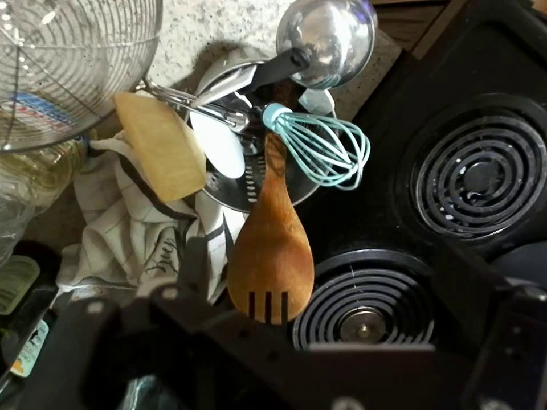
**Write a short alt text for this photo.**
Overhead view of kitchen utensils in a holder next to a coil-burner stove.

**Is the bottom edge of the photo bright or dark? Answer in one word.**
Dark

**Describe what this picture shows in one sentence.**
A holder full of cooking utensils, including wooden ones and a teal whisk, stands beside a black stove with coil burners, with a striped cloth, bottles and a wire basket on the left.

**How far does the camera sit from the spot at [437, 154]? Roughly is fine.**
478mm

